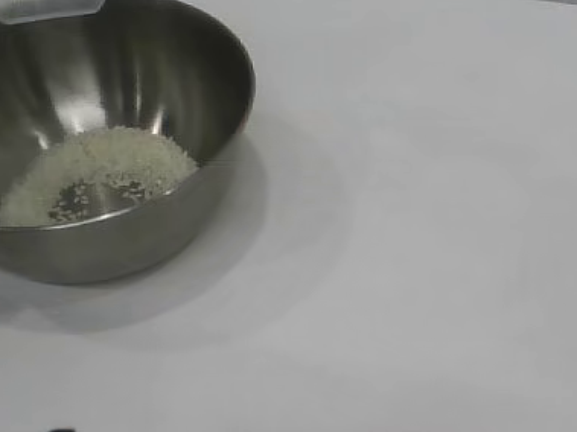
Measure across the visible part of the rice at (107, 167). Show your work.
True size ≈ 11.9 cm
Edges: (1, 201), (178, 146)
Size in the image = sqrt((178 - 1)^2 + (201 - 146)^2) = 185 px
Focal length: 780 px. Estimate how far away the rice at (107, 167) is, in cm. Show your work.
Distance from the camera = focal length * true size / size in the image = 780 * 11.9 / 185 = 50.2 cm
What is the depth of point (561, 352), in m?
0.432
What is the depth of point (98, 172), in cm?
52.1
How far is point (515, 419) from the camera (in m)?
0.404
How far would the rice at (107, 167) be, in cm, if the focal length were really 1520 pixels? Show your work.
Distance from the camera = focal length * true size / size in the image = 1520 * 11.9 / 185 = 97.8 cm
